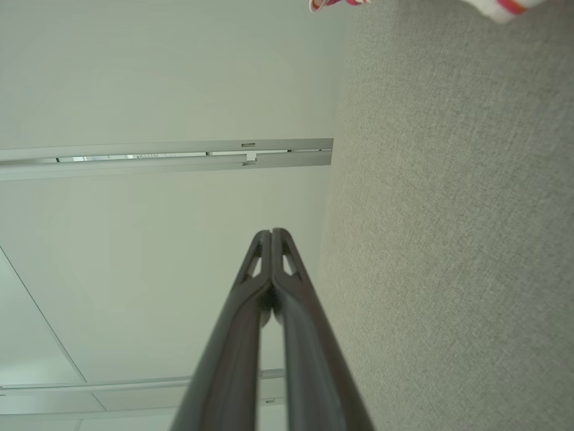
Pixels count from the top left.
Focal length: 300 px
From where this photo was taken, how far away is the spot at (57, 361)? Answer in a sentence. The depth is 38.1in.
Not the pixel distance, the real one: how far is the spot at (57, 361) from the spot at (130, 127)? Answer in a sentence. That's roughly 35.5in.
Does the spot at (130, 127) fall at a range of less than 60in from the camera? yep
